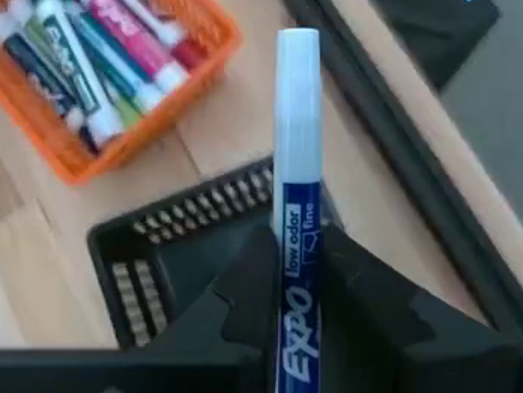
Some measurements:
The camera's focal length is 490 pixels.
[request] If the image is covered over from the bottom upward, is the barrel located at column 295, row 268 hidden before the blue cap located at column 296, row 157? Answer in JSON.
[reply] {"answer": "yes"}
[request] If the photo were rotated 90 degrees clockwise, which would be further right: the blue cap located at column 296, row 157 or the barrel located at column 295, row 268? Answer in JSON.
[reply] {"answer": "the blue cap"}
